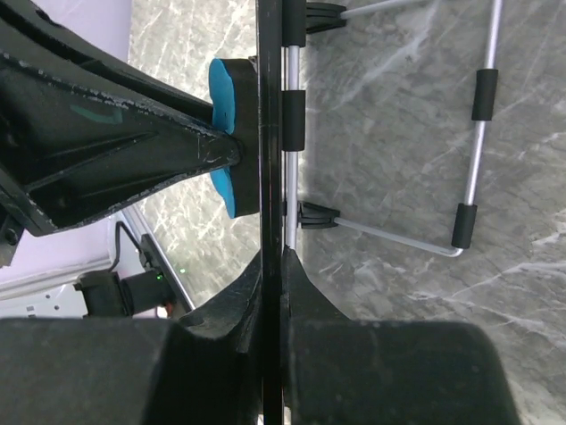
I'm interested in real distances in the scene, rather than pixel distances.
distance from the spot at pixel (286, 304) to the spot at pixel (457, 51) is roughly 0.185 metres
The z-distance from the camera to the spot at pixel (520, 12) is 0.170 metres.
In terms of distance to the camera, between the spot at pixel (310, 128) and the spot at pixel (394, 72) the larger belongs to the spot at pixel (310, 128).
The distance between the lens and the spot at pixel (35, 118) is 0.121 metres.
